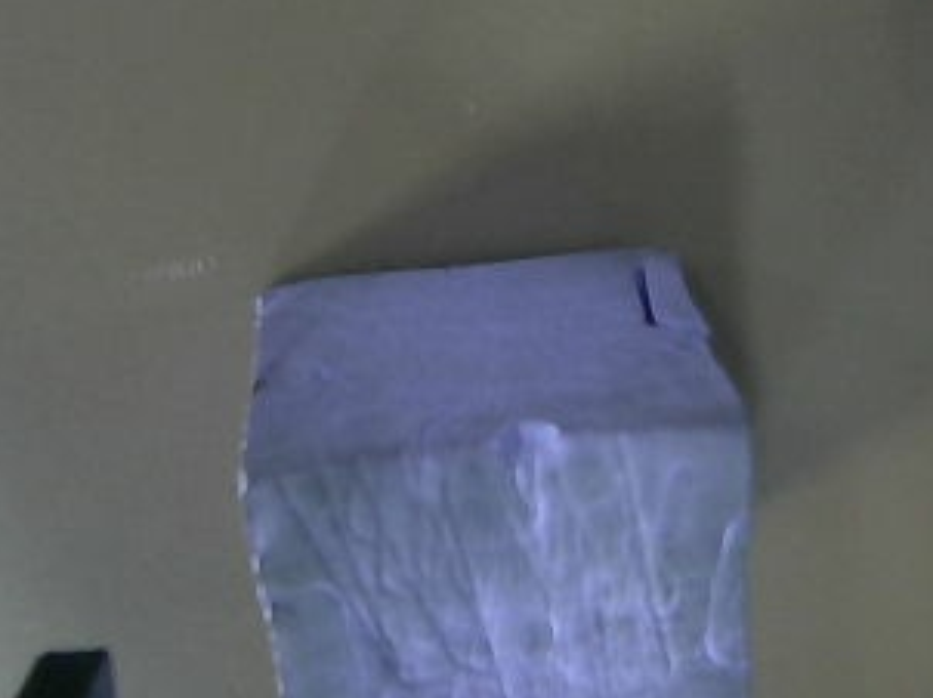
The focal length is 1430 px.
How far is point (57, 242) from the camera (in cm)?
20.8
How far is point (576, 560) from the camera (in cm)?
16.6
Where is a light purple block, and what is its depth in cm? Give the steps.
Location: (498, 452)
Edge pixels: (260, 585), (745, 531)
Size in pixels = sqrt((745 - 260)**2 + (585 - 531)**2) = 488 px
True size ~ 5.7 cm
Depth = focal length * true size / size in pixels = 1430 * 5.7 / 488 = 16.7 cm
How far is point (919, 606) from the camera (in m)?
0.24
